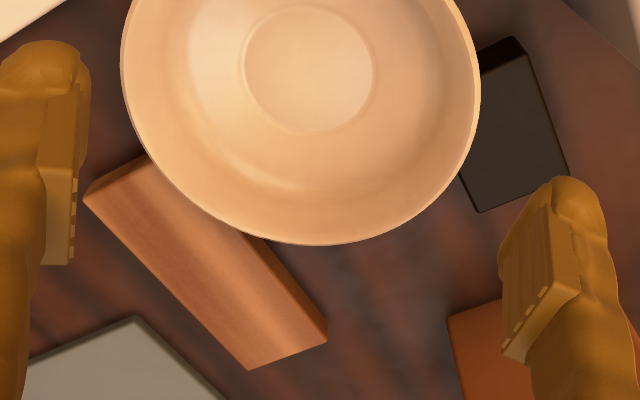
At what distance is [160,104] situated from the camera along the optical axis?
21.0 centimetres

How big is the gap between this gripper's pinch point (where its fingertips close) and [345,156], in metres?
0.094

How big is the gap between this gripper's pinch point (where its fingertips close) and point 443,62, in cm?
8.1

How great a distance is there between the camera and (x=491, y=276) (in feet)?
0.947

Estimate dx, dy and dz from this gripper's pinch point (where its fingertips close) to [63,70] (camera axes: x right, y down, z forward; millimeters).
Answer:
(-48, -16, -26)

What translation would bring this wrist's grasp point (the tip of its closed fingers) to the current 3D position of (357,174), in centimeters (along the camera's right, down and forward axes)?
(1.6, -0.2, 9.4)

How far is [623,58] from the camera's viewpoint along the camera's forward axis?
0.729ft

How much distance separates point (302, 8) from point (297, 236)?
0.085 meters

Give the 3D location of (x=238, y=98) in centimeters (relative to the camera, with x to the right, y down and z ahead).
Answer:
(-3.2, -3.9, 22.3)

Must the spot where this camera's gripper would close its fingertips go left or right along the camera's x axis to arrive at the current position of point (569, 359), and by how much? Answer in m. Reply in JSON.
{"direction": "right", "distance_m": 0.044}

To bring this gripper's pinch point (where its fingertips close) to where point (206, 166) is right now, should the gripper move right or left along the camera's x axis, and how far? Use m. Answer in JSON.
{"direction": "left", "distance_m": 0.043}

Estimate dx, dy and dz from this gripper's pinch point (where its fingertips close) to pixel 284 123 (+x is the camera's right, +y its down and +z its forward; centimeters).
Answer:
(-1.3, -2.2, 9.3)

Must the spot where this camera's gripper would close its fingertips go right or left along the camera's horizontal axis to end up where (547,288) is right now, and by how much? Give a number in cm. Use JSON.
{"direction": "right", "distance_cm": 4.3}

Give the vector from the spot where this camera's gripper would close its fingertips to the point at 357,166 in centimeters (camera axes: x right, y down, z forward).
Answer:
(1.6, -0.5, 9.3)

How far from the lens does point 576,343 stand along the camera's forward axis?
0.324 ft

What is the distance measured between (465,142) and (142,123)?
11.2 cm

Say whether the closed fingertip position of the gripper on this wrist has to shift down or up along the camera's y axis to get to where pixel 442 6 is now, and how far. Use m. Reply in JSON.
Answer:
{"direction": "up", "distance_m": 0.047}

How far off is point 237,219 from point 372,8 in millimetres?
93

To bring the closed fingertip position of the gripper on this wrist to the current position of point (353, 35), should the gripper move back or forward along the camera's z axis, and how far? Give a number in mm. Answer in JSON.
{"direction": "forward", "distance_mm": 68}

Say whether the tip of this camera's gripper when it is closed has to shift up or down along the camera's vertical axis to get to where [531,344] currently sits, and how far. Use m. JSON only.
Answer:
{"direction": "down", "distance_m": 0.037}
